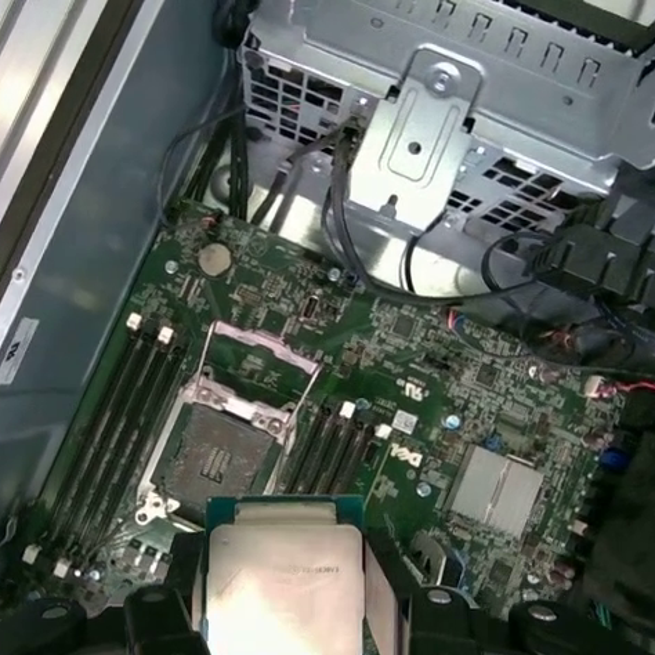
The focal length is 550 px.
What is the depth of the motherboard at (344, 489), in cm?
32.7
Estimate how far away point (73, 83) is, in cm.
19.3
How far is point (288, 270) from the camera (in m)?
0.340
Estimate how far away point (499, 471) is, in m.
0.320
